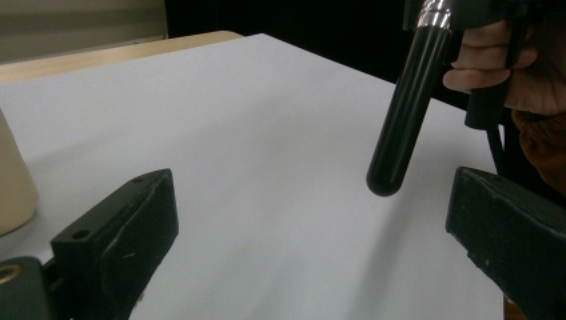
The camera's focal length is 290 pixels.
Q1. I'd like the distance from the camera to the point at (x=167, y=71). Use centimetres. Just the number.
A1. 40.6

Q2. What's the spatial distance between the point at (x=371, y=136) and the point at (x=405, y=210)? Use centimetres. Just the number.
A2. 12.6

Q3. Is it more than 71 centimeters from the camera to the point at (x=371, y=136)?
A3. no

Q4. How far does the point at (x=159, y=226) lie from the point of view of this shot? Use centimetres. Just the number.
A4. 7.9

